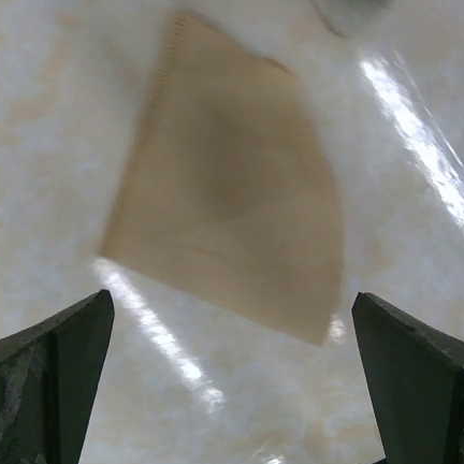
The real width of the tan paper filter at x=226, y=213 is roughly 9.4 centimetres.
